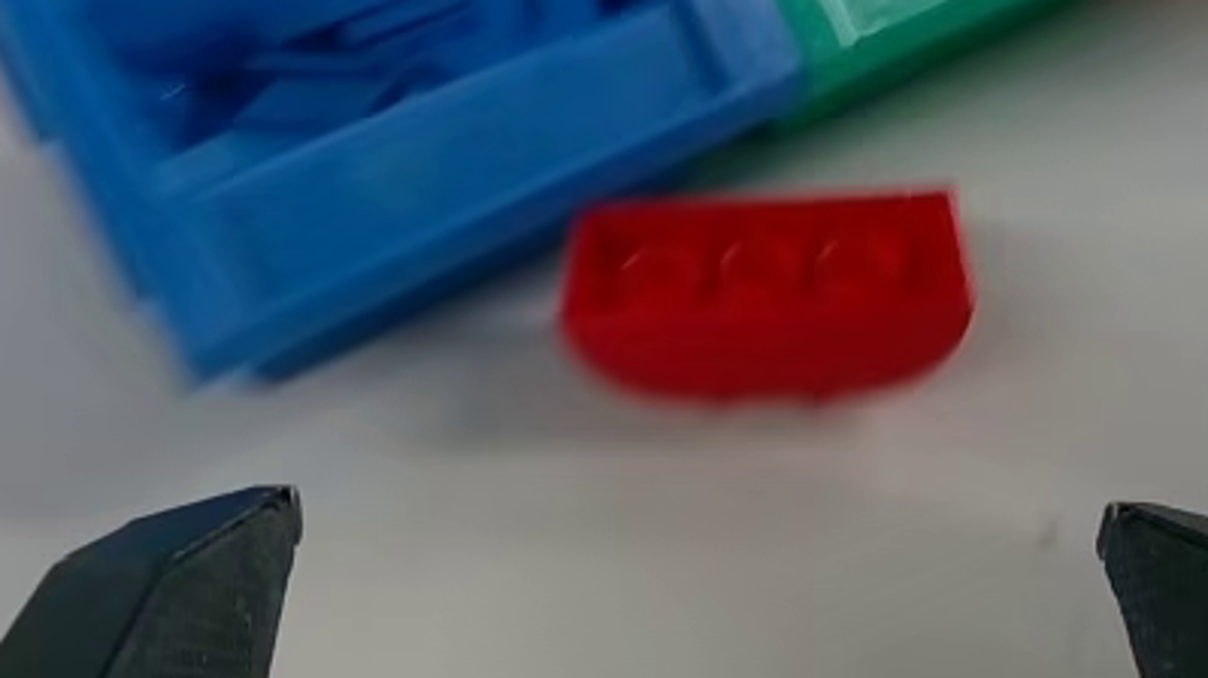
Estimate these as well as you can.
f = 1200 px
Q: How much does the red block at (818, 298) measure along its longest side?
A) 1.2in
B) 2.4in
C) 10.0in
D) 4.9in
A: B
Q: Ignore everything else; how wide is the red block at (818, 298)?
A) 1.3in
B) 0.8in
C) 2.1in
D) 0.5in
A: A
